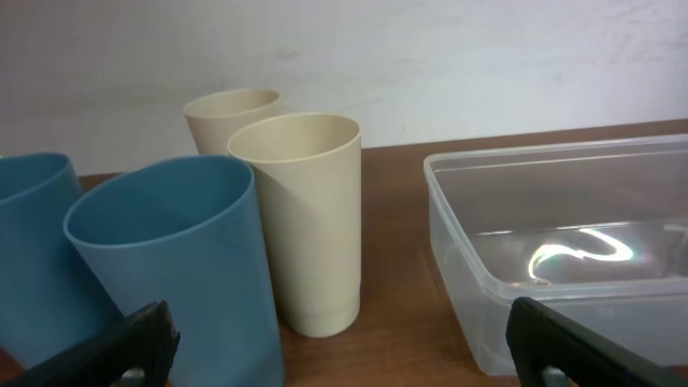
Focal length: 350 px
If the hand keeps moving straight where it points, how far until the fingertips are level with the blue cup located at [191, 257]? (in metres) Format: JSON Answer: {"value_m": 0.065}
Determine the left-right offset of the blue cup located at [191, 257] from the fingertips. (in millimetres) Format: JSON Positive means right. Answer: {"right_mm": -73}
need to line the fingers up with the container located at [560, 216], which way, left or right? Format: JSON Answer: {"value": "right"}
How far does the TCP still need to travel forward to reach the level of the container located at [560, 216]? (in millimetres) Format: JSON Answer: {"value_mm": 261}
